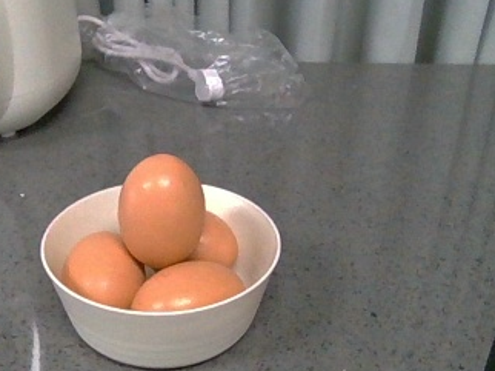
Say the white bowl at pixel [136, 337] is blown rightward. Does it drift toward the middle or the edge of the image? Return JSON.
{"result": "the middle"}
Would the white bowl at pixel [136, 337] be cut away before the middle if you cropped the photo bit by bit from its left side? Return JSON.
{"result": "yes"}
